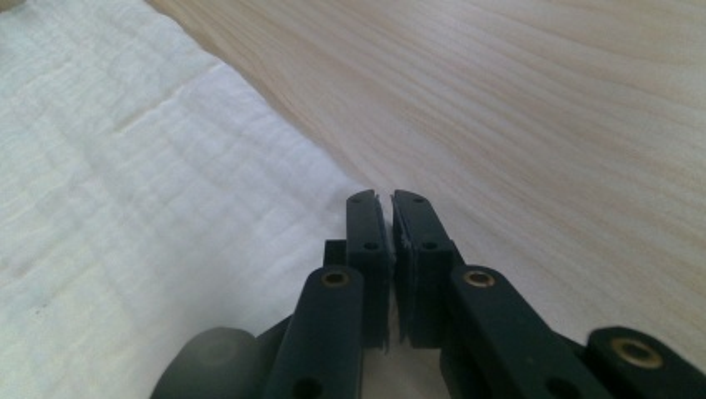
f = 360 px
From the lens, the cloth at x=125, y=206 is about 13.8 cm away.
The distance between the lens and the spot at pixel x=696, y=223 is 10.2 cm.
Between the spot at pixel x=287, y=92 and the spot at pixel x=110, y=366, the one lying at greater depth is the spot at pixel x=287, y=92.
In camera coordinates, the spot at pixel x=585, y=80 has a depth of 13.2 cm.
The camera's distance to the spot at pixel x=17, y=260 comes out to 13.5 cm.
